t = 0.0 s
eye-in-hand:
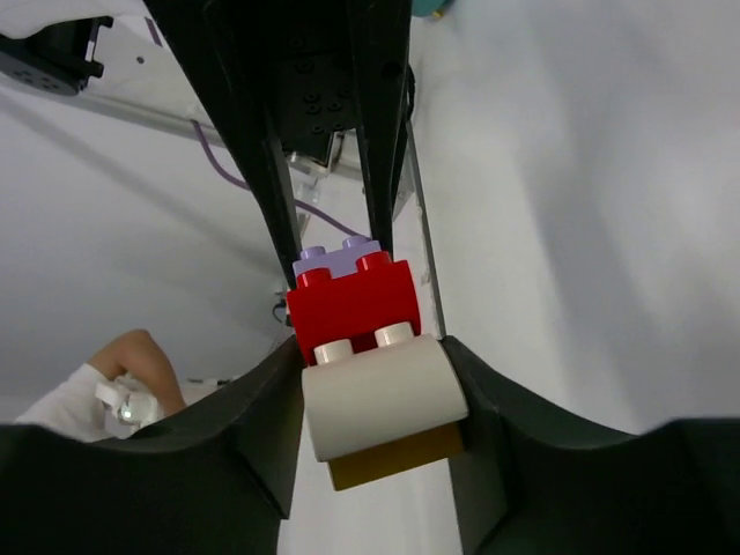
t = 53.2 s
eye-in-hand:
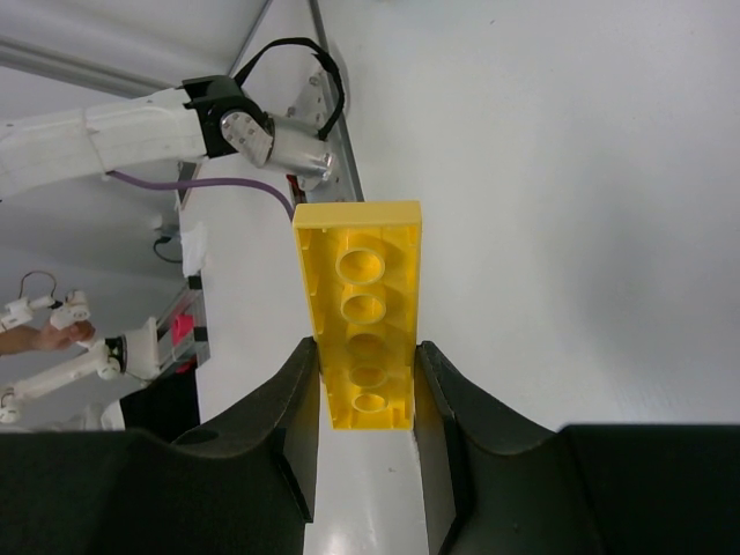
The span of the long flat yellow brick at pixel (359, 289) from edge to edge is 3 centimeters.
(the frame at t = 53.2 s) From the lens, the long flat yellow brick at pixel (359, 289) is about 13 centimeters away.
